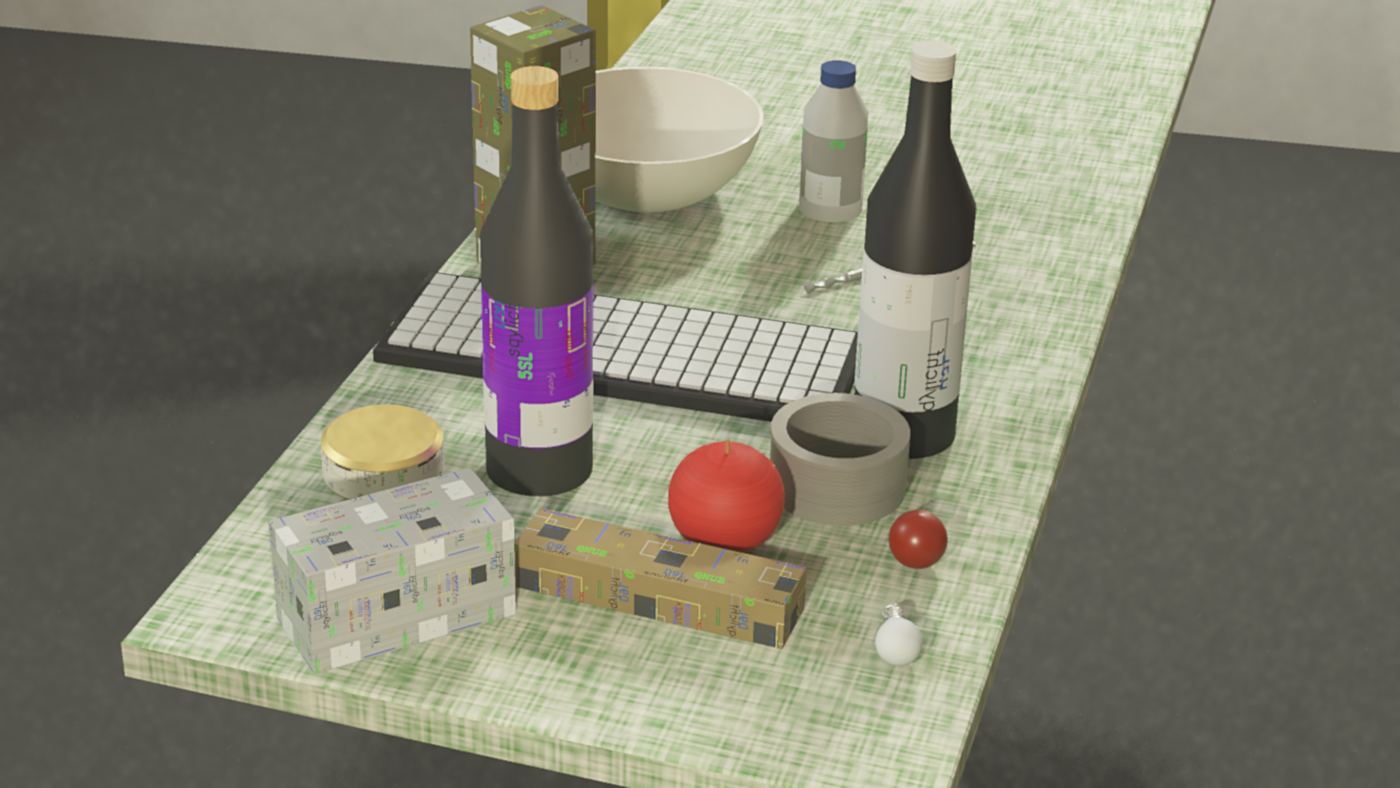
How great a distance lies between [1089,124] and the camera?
2.231m

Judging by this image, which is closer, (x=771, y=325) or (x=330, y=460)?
(x=330, y=460)

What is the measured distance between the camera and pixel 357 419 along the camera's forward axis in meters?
1.693

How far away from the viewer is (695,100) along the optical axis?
2135 mm

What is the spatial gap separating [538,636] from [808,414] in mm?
281

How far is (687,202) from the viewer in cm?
202.7

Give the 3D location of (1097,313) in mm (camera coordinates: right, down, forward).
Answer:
(318, -64, 1922)

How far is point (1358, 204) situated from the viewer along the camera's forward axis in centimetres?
399.0

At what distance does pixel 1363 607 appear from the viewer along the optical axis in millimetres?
3016

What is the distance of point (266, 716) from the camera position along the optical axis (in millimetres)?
2781

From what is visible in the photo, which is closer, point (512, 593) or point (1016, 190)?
point (512, 593)

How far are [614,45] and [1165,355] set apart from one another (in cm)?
93.4

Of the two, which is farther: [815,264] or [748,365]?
[815,264]

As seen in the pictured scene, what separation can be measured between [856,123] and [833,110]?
23 millimetres

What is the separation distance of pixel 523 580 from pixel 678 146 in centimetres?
65.9

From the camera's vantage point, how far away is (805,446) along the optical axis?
5.632 ft

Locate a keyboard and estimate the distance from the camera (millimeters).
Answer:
(643, 351), 1820 millimeters

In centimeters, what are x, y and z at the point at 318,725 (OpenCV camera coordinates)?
(-43.9, 38.1, 276.9)
